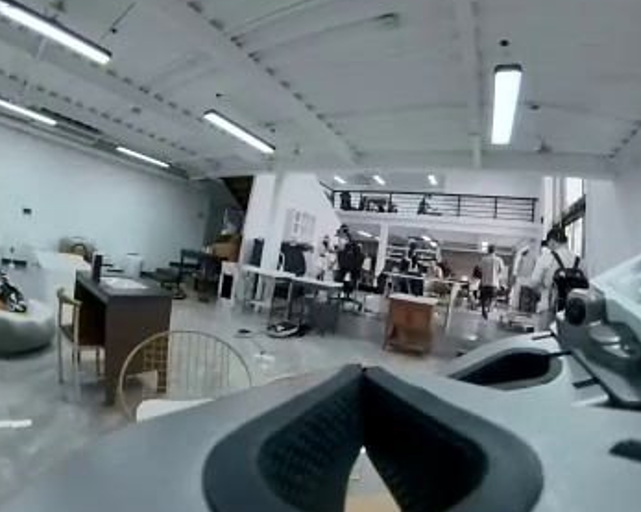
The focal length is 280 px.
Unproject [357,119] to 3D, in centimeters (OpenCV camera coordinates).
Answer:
(43.9, -172.2, 323.9)

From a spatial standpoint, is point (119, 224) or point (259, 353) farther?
point (119, 224)

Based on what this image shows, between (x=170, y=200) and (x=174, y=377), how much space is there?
4.302 meters

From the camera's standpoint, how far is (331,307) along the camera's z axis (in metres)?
4.558

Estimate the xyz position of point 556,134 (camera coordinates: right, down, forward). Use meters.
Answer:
(2.730, -1.388, 2.372)

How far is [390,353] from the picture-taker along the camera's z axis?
3.600 metres

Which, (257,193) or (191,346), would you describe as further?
(257,193)

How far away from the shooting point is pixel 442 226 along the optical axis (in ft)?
16.116

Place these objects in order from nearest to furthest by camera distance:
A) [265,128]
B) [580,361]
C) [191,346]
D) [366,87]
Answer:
[580,361] → [366,87] → [191,346] → [265,128]

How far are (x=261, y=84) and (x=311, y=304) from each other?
336.9 centimetres

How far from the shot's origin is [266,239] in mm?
4989

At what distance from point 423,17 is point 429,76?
0.713 m

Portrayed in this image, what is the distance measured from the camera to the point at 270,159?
15.948ft

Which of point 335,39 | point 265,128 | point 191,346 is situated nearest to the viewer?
point 335,39

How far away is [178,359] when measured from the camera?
2513 millimetres

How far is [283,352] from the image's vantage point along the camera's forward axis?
127.87 inches

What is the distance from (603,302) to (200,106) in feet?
14.096

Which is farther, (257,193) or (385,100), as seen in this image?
(257,193)

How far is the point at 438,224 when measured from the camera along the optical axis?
4949 mm

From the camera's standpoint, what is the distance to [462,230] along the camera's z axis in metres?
4.768

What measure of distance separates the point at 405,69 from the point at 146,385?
11.144 ft

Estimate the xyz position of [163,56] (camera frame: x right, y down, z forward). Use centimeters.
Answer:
(-169.2, -199.4, 231.8)

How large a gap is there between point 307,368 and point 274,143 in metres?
3.500
